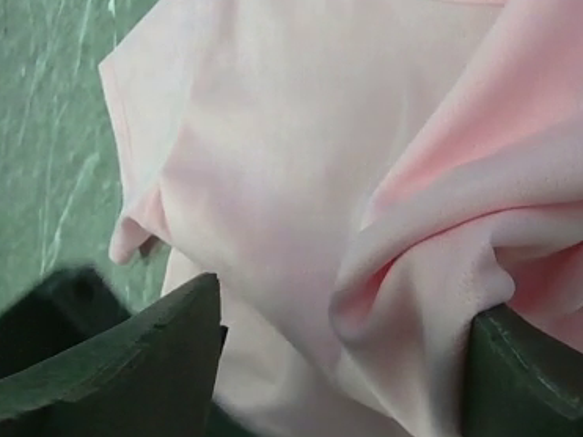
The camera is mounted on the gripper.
- Checking: how far is the point at (255,156) from my camera right now?
A) 51 cm
B) 85 cm
C) 140 cm
D) 31 cm
- D
- Can you tell if the point at (315,378) is more than 60 cm away from the camera?
A) Yes
B) No
- B
- what's the real distance the point at (137,395) to the point at (255,156)
A) 40 cm
B) 22 cm
- B
- distance from the point at (453,428) to the point at (231,370)?
A) 18 cm
B) 30 cm
- A
- What depth would a depth sensor at the camera report for the point at (359,68)?
A) 18 cm
B) 27 cm
- B
- So how much further back is the point at (453,428) than the point at (137,395), then?
A) 3 cm
B) 1 cm
C) 2 cm
- A
- Could you tell me how far apart the point at (359,68) and the point at (315,378) really are?
A) 44 cm
B) 7 cm
C) 13 cm
D) 24 cm
- C
